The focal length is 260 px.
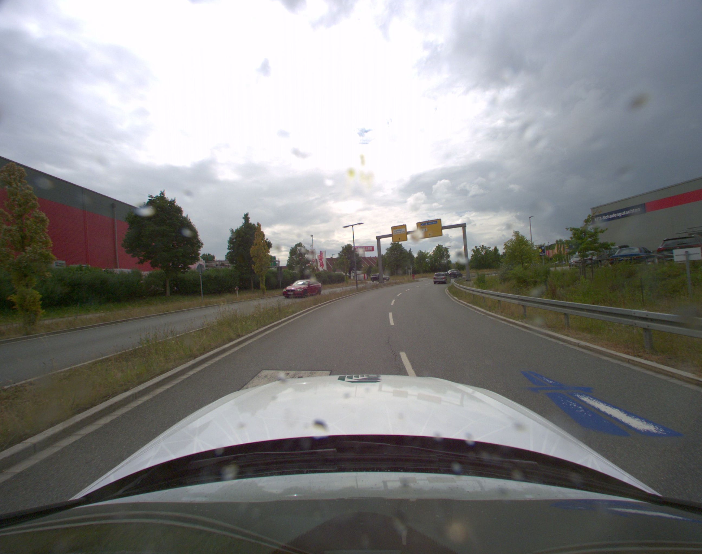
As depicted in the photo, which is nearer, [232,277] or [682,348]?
[682,348]

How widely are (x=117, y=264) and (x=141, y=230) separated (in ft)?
45.5

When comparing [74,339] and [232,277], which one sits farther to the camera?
[232,277]

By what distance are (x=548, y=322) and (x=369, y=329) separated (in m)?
5.14

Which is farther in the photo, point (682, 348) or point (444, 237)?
point (444, 237)

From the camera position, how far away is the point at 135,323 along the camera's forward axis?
10447 mm

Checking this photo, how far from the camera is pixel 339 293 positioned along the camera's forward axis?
65.6ft

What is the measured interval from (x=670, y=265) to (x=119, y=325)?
26.4 m

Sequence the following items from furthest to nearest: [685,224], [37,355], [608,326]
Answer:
[685,224] > [608,326] > [37,355]

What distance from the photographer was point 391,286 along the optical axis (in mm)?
33234

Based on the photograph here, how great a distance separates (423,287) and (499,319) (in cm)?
2060

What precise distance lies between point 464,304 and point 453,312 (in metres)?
3.02

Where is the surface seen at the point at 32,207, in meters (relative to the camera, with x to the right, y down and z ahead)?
(-26.96, -5.60, 21.92)

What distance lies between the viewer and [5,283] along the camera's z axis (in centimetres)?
1334

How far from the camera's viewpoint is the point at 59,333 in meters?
8.57

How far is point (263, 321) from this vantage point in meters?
9.06

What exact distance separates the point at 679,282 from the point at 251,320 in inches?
774

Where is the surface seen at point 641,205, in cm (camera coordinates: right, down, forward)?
(3063, -735, 2814)

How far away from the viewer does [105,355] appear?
5.38 m

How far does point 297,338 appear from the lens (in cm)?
664

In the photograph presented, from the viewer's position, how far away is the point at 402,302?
15.5 meters

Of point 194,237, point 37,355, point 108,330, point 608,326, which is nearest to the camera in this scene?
point 37,355

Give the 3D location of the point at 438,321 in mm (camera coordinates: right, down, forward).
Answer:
(2744, 1521, 8782)
